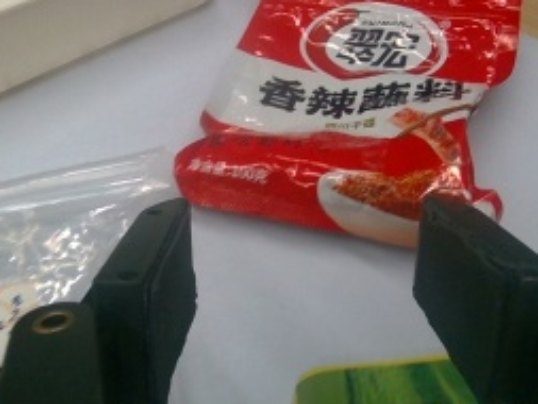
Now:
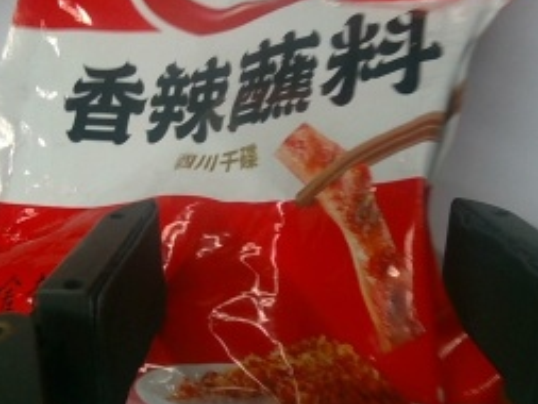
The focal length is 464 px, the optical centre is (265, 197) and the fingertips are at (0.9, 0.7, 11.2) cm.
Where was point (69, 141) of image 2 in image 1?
[260, 104]
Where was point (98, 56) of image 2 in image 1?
[281, 73]
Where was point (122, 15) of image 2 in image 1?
[296, 61]
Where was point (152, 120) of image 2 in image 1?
[308, 105]
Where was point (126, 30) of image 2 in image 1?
[297, 68]
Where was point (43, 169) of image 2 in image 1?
[244, 112]
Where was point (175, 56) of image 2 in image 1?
[324, 84]
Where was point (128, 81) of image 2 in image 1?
[296, 88]
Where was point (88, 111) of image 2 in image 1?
[272, 94]
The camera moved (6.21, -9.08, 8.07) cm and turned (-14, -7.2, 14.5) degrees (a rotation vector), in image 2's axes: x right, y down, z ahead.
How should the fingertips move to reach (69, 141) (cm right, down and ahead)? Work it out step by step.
Match in image 1: (260, 104)
Lens distortion: small
Without the rotation = (260, 104) rotated by (14, 7.2, -14.5) degrees = (280, -25)
Disparity in x = 280 − 69 = 211 px
Pixels from centre = 280 − 265 = 15 px
Depth = (focal length × move right − pixels from centre × move ahead) / disparity = (464 × 6.21 − 15 × 8.07) / 211 = (2881.44 − 121.05) / 211 = 2760.39 / 211 = 13.1 cm
Right of the camera = (x − centre x) × depth / focal length = (69 − 265) × 13.1 / 464 = -5.5 cm
Down from the camera = (y − centre y) × depth / focal length = (141 − 197) × 13.1 / 464 = -1.6 cm
From the fingertips = (right, down, depth) − fingertips = (-5.5, -1.6, 13.1) − (0.9, 0.7, 11.2) = (-6.4, -2.3, 1.9) cm
Between the fingers? no
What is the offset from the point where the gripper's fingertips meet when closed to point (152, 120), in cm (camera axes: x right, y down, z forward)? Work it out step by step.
Match in image 1: (308, 105)
Lens distortion: small
Without the rotation = (308, 105) rotated by (14, 7.2, -14.5) degrees = (331, -40)
Disparity in x = 331 − 152 = 179 px
Pixels from centre = 331 − 265 = 66 px
Depth = (focal length × move right − pixels from centre × move ahead) / disparity = (464 × 6.21 − 66 × 8.07) / 179 = (2881.44 − 532.62) / 179 = 2348.82 / 179 = 13.1 cm
Right of the camera = (x − centre x) × depth / focal length = (152 − 265) × 13.1 / 464 = -3.2 cm
Down from the camera = (y − centre y) × depth / focal length = (120 − 197) × 13.1 / 464 = -2.2 cm
From the fingertips = (right, down, depth) − fingertips = (-3.2, -2.2, 13.1) − (0.9, 0.7, 11.2) = (-4.1, -2.9, 1.9) cm
Between the fingers? no
